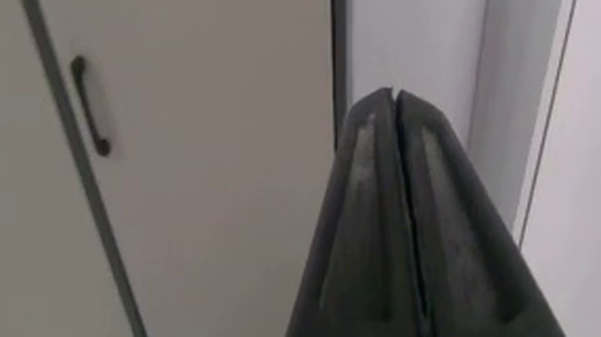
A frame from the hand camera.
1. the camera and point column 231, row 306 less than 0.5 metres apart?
Nope
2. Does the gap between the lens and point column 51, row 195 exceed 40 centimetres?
Yep
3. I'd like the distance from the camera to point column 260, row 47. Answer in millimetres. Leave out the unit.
524
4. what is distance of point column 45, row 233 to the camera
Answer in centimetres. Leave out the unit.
69.9
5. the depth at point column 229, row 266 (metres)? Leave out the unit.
0.710
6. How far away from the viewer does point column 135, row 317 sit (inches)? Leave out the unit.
30.9
